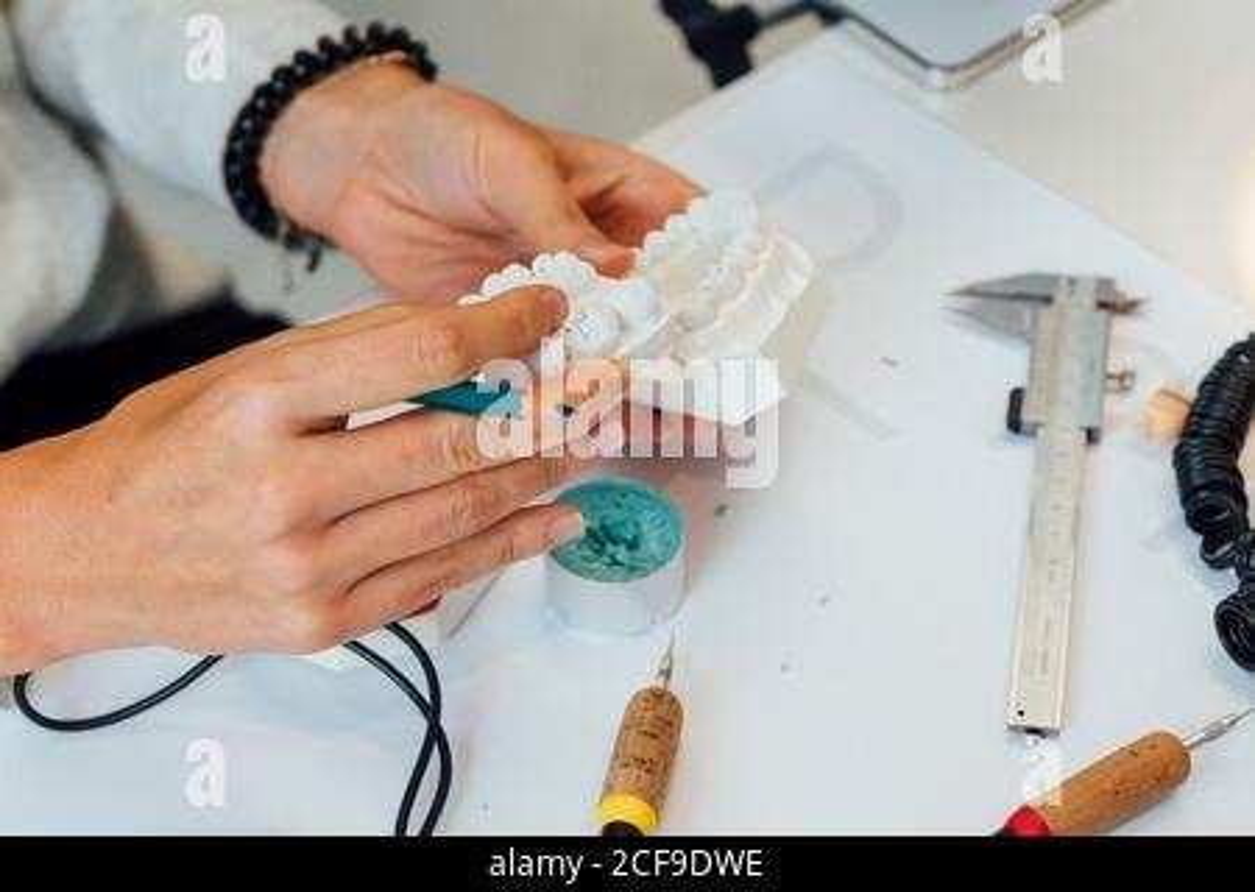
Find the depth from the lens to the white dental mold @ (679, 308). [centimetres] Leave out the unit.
75.0
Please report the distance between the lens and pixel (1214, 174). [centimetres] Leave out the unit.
89.9
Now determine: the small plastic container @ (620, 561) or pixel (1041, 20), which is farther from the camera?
pixel (1041, 20)
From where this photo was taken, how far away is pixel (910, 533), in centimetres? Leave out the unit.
78.2
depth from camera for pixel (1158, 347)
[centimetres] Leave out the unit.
83.4
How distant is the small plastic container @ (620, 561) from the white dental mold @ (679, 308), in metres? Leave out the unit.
0.082
